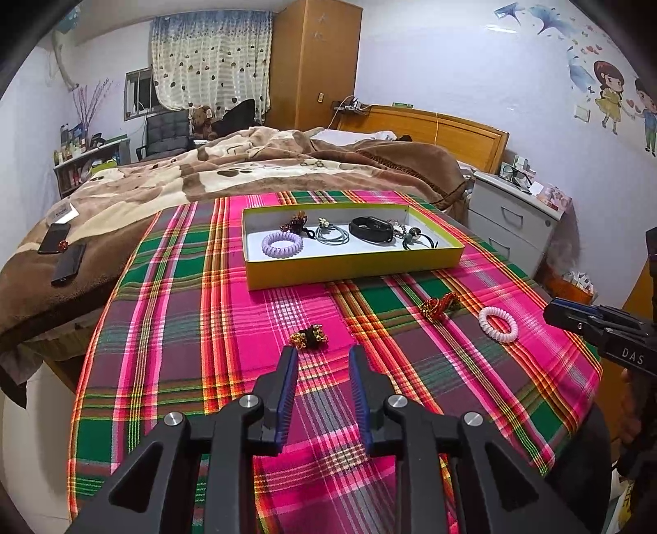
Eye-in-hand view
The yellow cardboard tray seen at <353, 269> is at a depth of 267 millimeters.
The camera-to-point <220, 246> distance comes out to 311 millimeters.
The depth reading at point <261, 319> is 217 millimeters.
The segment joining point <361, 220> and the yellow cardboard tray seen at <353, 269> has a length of 144 millimeters.
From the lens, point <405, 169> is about 956 millimeters away.
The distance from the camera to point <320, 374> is 179 millimeters.
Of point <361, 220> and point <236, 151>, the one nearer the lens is point <361, 220>.
